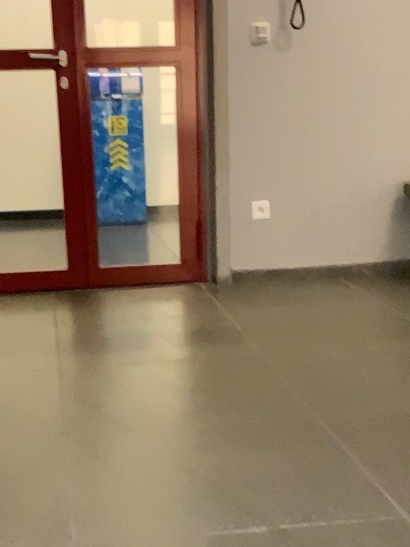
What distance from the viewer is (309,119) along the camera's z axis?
457 cm

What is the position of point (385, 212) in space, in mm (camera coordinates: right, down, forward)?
(884, -299, 4702)

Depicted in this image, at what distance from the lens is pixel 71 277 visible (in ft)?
14.9

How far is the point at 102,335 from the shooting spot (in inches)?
145

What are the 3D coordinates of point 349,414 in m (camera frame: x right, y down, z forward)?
(0.42, 0.41, 2.71)

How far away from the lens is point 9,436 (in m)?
2.58

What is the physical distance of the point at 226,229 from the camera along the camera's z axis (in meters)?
4.61

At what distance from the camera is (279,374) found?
3101 mm

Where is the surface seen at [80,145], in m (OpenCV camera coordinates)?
(-0.59, -0.60, 4.48)

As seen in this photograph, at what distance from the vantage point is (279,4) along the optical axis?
14.5 feet

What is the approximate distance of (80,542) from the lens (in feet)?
6.33

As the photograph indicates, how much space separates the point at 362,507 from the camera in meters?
2.09
